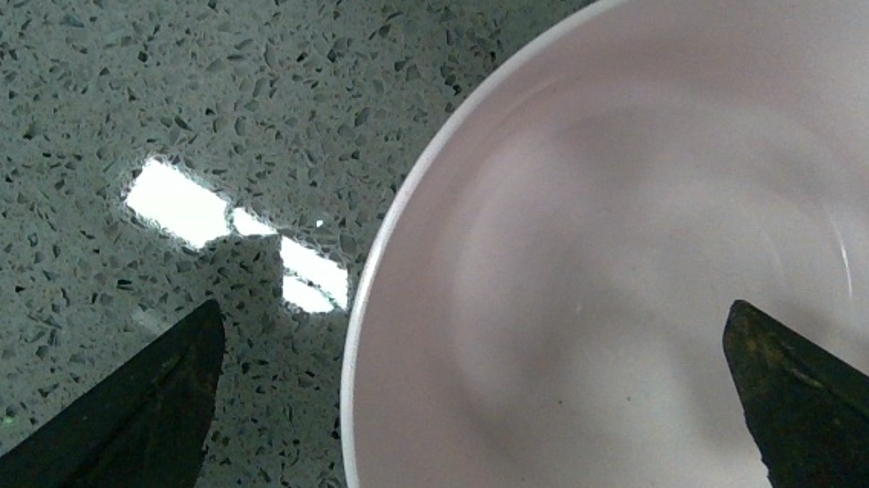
(1) The plate near (684, 153), left or right of the fingertips, and how much in centimetres? Format: JSON Positive means right.
Solution: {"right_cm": 5.0}
(2) vertical distance from gripper axis to the plate near (684, 153) (end-effector frame) in centimetres? Format: JSON Use signs: + is up.
Solution: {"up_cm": 1.0}
(3) Does the TCP fall short of the plate near (684, 153) after 8 centimetres along its heading? Format: JSON
Solution: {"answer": false}
